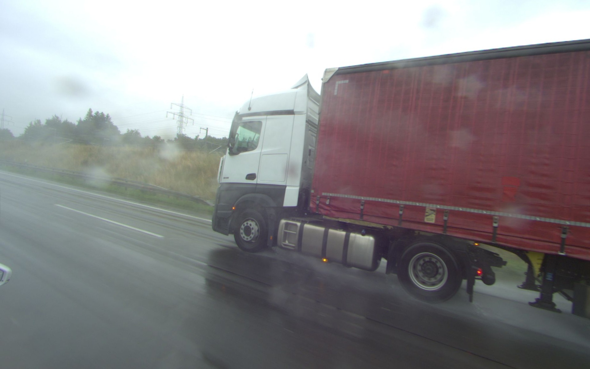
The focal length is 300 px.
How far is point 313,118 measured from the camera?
635 cm

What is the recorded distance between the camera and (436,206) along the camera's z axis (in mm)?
4929

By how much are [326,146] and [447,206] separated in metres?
2.48

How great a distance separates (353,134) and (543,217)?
3148 millimetres

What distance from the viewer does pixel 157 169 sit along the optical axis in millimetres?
28375

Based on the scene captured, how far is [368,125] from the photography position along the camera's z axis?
18.4 feet

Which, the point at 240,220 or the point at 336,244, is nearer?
the point at 336,244

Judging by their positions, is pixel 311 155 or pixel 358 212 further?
pixel 311 155

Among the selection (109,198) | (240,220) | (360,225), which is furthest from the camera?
(109,198)

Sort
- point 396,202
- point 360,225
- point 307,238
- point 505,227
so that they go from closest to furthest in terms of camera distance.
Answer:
point 505,227, point 396,202, point 360,225, point 307,238

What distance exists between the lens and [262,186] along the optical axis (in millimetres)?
6809

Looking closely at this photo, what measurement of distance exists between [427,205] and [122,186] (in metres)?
21.4

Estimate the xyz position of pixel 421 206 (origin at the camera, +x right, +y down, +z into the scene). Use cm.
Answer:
(207, 23, 504)

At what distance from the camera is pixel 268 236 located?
6.66 m

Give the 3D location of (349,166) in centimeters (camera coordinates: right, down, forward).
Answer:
(102, -49, 580)

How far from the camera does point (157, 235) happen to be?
24.9 ft

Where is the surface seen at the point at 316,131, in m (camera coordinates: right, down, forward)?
(0.40, -1.22, 6.27)

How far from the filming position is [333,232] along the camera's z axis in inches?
229

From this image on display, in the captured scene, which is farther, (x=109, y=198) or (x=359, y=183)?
(x=109, y=198)

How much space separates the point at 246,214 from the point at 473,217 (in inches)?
177

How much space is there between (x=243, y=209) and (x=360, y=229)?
283 cm

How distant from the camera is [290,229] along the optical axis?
630 centimetres

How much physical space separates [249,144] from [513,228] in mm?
5091
